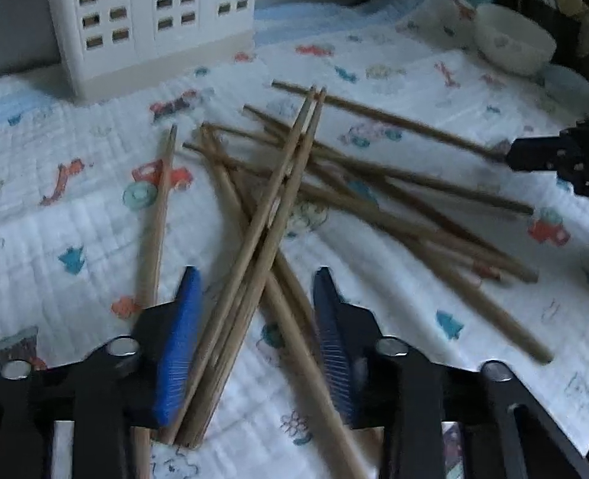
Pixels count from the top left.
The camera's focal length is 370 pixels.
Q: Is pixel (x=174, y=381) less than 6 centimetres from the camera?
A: No
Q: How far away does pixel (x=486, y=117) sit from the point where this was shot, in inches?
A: About 12.0 inches
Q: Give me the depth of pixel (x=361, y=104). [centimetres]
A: About 28.8 centimetres
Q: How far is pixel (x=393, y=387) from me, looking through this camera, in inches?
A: About 2.9 inches
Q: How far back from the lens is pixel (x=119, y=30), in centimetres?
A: About 22.2 centimetres
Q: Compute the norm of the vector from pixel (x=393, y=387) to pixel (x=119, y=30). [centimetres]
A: About 28.7 centimetres
